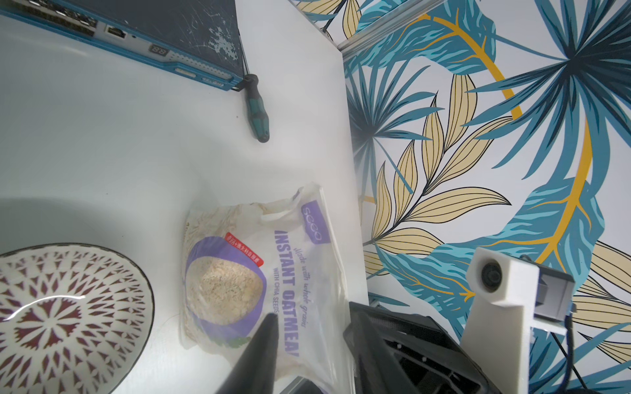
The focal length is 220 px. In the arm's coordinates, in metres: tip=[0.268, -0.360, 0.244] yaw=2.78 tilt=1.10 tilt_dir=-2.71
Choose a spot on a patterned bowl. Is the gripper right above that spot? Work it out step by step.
Patterned bowl: at (77, 296)
Going straight down, the gripper lands at: (156, 285)
Error right in the image ≈ -0.041 m
Error up in the image ≈ -0.007 m
Image right, in the arm's axes = (cos(yaw), sin(yaw)) = (cos(2.78), sin(2.78)) = (-0.935, 0.354)
Image up, in the arm's axes = (-sin(yaw), cos(yaw)) = (-0.354, -0.935)
Move = error right × image right + error up × image up = -0.041 × (-0.935, 0.354) + (-0.007) × (-0.354, -0.935) = (0.041, -0.008) m
New position = tip + move = (0.268, -0.360) + (0.041, -0.008) = (0.309, -0.368) m
Distance to move = √(0.041² + (-0.008)²) = 0.042 m
Lined up (within 0.02 m)? 0.042 ≥ 0.02, so no
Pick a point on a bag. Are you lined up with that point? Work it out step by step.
Bag: at (261, 264)
Going straight down, the gripper lands at: (156, 285)
Error right in the image ≈ 0.036 m
Error up in the image ≈ 0.018 m
Image right, in the arm's axes = (cos(yaw), sin(yaw)) = (cos(2.78), sin(2.78)) = (-0.935, 0.354)
Image up, in the arm's axes = (-sin(yaw), cos(yaw)) = (-0.354, -0.935)
Move = error right × image right + error up × image up = 0.036 × (-0.935, 0.354) + 0.018 × (-0.354, -0.935) = (-0.040, -0.004) m
New position = tip + move = (0.268, -0.360) + (-0.040, -0.004) = (0.228, -0.364) m
Distance to move = √((-0.040)² + (-0.004)²) = 0.040 m
Lined up (within 0.02 m)? 0.040 ≥ 0.02, so no
